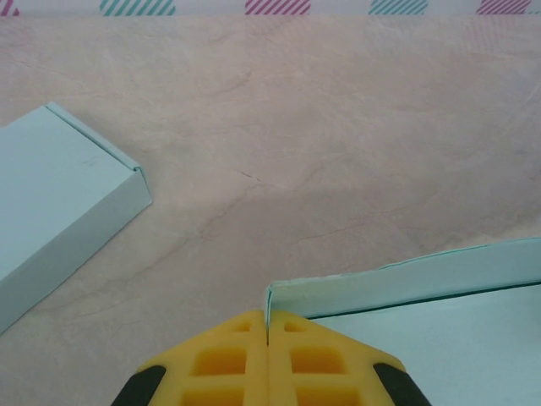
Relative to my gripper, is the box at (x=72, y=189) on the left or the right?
Left.
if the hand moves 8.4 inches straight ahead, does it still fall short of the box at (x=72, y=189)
No.
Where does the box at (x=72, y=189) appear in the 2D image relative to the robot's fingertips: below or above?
Above.
